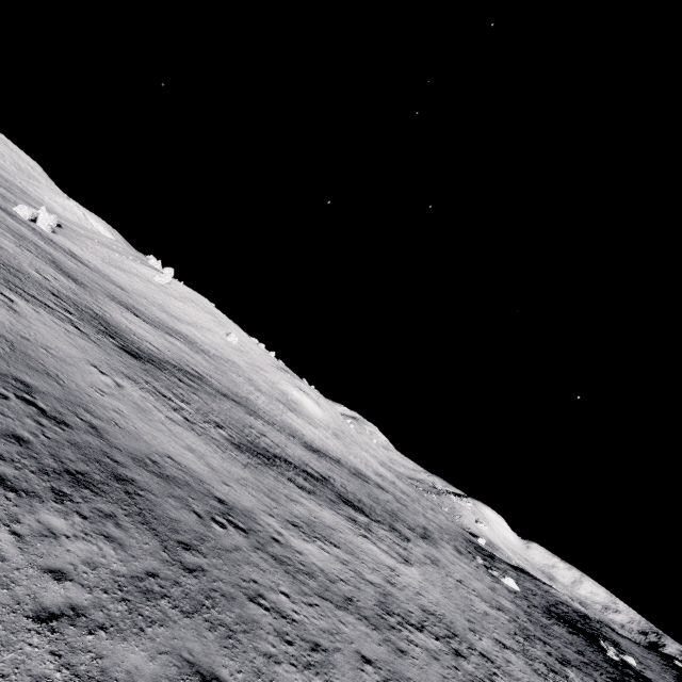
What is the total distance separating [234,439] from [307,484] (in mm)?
7438

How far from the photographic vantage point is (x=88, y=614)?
6.88m

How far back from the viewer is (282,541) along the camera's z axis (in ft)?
51.8

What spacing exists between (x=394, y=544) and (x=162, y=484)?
2433 centimetres

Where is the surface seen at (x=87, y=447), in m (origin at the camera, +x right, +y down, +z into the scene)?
(-9.03, 3.78, 12.16)

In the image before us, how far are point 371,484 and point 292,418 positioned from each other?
60.4 feet

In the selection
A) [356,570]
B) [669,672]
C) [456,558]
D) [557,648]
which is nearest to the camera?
[356,570]

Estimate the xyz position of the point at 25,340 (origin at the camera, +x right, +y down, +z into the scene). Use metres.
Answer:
(-15.58, -0.03, 16.81)

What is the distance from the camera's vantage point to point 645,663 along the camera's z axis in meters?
58.2

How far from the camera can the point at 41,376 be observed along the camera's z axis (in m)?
14.6

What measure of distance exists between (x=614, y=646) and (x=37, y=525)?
85.9 m

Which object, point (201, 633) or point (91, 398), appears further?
point (91, 398)

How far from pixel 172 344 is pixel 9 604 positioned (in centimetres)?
4518

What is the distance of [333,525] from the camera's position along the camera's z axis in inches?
909

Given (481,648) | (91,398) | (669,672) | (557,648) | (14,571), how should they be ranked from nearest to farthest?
(14,571), (91,398), (481,648), (557,648), (669,672)

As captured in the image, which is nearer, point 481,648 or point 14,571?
point 14,571

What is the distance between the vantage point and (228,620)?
921 centimetres

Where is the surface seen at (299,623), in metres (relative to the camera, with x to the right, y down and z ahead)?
(-1.34, 9.25, 11.15)

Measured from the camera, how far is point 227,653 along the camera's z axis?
324 inches

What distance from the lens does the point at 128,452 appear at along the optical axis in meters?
13.7

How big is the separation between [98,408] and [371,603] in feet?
51.1

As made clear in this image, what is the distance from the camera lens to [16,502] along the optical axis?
320 inches
